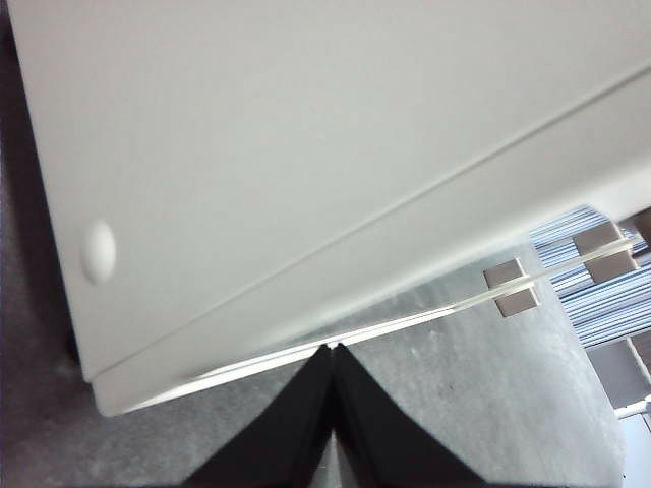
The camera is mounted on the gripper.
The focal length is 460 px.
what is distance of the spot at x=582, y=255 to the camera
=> 33.3 centimetres
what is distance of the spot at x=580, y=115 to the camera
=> 6.9 centimetres
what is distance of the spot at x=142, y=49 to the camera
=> 13.2 centimetres
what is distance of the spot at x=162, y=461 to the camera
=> 18.7 centimetres
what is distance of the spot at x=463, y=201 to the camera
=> 7.9 centimetres
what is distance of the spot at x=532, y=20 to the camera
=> 7.2 centimetres
